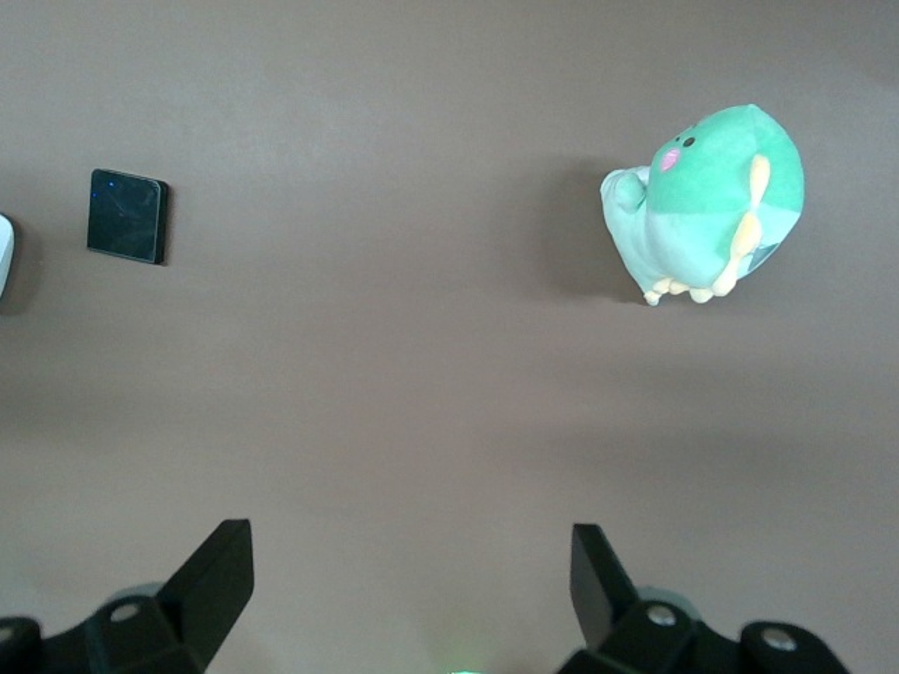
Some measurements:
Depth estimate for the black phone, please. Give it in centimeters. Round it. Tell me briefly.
I'd say 54 centimeters.
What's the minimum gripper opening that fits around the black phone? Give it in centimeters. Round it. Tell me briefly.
Something like 8 centimeters.
